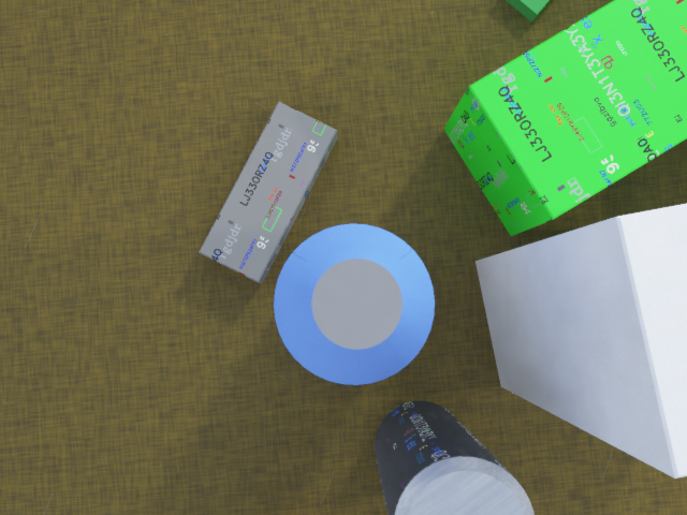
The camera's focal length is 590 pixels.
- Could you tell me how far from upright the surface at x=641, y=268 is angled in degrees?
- Approximately 90 deg.
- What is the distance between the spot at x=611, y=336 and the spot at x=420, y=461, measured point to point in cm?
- Approximately 8.7 centimetres.
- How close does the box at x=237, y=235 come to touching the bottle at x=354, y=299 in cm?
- Approximately 1.9 centimetres.
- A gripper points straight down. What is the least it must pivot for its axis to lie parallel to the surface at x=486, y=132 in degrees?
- Approximately 0 deg.
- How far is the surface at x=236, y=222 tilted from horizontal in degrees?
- Approximately 0 deg.
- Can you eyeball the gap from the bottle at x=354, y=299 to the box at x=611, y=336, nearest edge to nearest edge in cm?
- Approximately 4.5 centimetres.
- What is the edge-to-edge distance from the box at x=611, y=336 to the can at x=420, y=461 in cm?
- Approximately 3.3 centimetres.
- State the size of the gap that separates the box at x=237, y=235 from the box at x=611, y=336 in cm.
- Approximately 10.8 centimetres.
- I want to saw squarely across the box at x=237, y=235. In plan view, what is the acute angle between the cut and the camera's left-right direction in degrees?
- Approximately 26 deg.
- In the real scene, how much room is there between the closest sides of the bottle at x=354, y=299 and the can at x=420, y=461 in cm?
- Approximately 3.3 centimetres.
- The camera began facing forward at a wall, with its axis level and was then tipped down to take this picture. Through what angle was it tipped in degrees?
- Approximately 86 deg.
